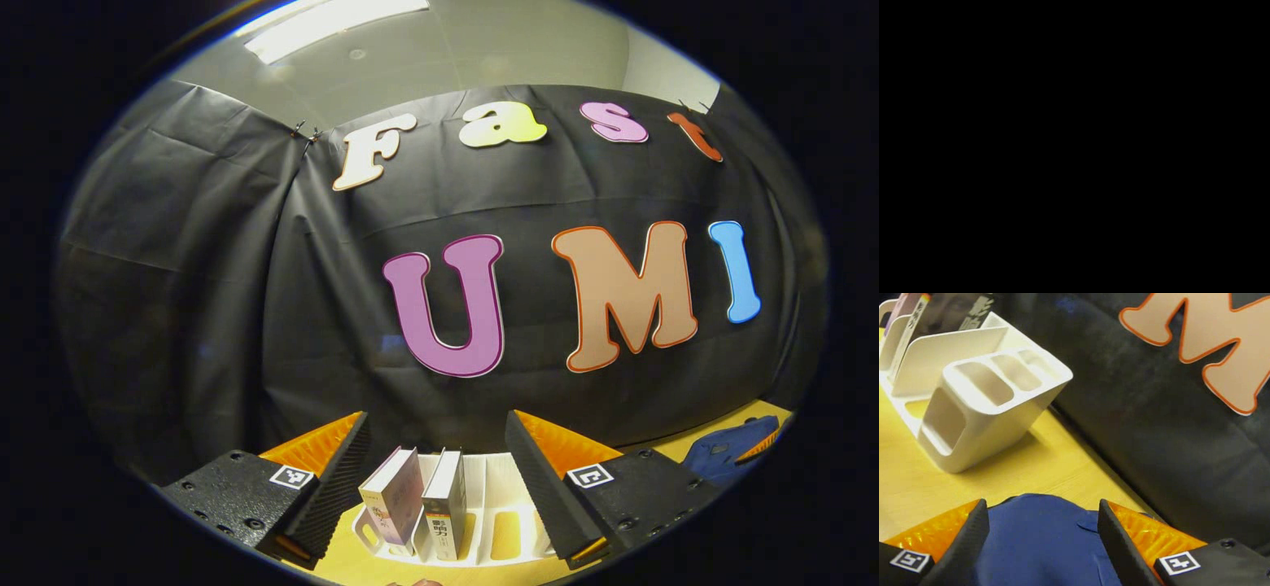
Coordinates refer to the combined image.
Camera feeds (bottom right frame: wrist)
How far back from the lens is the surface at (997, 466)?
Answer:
approximately 0.380 m
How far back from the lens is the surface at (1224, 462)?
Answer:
approximately 0.435 m
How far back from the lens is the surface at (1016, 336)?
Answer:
approximately 0.431 m
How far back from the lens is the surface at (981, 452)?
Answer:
approximately 0.327 m
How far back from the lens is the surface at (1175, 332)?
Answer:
approximately 0.399 m
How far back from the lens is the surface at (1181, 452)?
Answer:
approximately 0.485 m
